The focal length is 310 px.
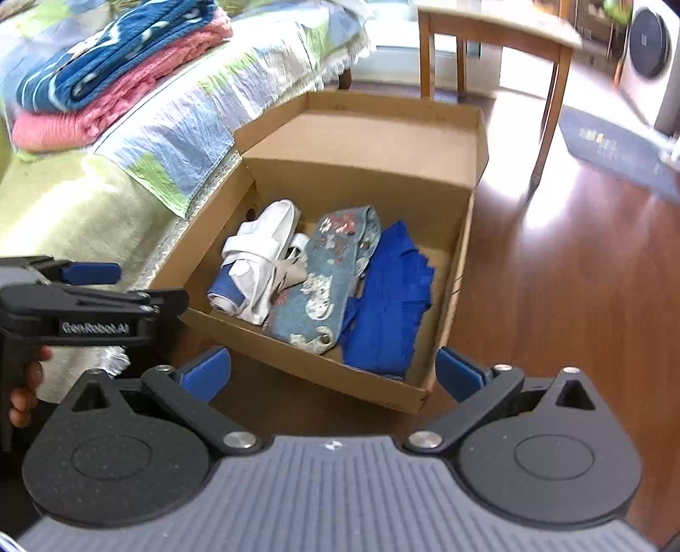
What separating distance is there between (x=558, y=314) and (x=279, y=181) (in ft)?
1.857

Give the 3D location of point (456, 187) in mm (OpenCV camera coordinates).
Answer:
(146, -101, 339)

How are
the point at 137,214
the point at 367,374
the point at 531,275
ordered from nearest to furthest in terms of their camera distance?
the point at 367,374
the point at 137,214
the point at 531,275

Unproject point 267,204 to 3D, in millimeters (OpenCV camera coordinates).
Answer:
(-98, -108, 471)

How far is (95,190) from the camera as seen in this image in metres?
0.320

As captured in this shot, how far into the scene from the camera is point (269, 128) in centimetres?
45.0

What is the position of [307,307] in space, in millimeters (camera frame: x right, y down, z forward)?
(-26, 36, 349)

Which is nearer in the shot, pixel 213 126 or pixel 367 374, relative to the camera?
pixel 367 374

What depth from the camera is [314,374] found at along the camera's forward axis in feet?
1.026

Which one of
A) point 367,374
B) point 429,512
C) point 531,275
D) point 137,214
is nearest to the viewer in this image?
point 429,512

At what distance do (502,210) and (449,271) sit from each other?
1.276 ft

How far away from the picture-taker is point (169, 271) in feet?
1.050

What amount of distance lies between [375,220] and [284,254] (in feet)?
0.404

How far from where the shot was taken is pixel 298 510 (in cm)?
4.0

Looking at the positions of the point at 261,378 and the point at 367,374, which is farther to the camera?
the point at 261,378

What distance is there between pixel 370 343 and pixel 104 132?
1.556 feet

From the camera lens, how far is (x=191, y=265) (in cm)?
35.3

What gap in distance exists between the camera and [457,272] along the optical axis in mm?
294

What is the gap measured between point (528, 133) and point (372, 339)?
0.980m

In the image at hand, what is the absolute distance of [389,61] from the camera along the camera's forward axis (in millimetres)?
1177

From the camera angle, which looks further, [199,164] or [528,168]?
[528,168]

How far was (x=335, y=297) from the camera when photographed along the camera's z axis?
35.7 centimetres

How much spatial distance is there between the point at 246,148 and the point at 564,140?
1.056 m
